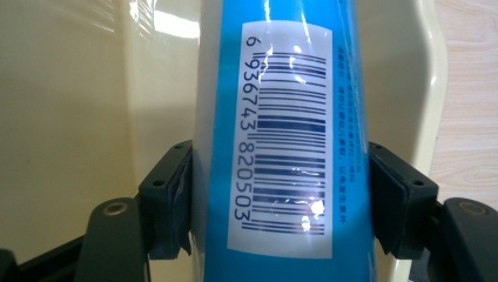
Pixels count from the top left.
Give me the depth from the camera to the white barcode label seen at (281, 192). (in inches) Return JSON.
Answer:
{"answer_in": 2.5}
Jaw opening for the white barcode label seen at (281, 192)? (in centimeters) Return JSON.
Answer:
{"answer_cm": 2.6}
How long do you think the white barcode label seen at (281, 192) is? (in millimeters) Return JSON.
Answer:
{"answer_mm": 62}
